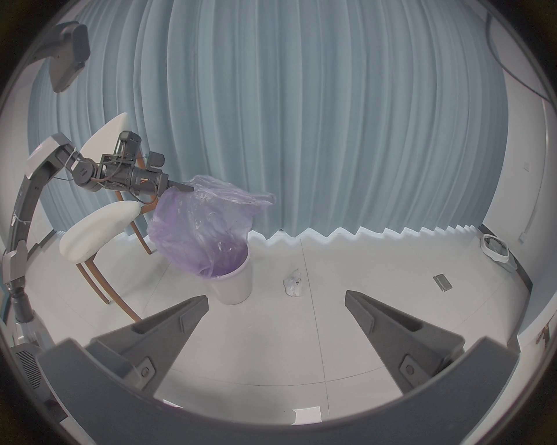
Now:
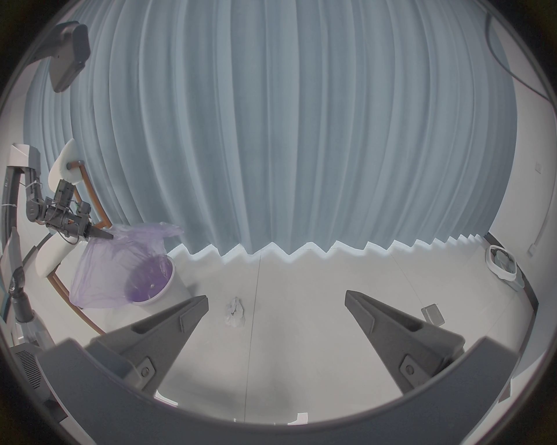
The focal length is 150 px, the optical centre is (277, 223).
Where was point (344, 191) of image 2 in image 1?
[372, 185]
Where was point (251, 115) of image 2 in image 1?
[309, 120]
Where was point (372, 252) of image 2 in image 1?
[388, 236]
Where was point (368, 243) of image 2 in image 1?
[385, 229]
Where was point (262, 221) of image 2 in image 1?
[305, 209]
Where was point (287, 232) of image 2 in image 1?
[326, 218]
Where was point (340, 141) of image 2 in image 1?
[372, 147]
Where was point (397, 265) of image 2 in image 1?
[409, 246]
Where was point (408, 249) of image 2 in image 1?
[416, 234]
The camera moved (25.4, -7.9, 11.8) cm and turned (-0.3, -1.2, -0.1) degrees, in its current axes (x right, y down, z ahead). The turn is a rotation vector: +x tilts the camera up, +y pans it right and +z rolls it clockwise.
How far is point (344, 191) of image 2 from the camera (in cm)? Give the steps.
Match in image 1: (372, 185)
Lens distortion: too large to triangulate
Depth ≈ 58.8 cm
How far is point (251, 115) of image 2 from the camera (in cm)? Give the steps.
Match in image 1: (309, 120)
Lens distortion: too large to triangulate
Depth ≈ 47.2 cm
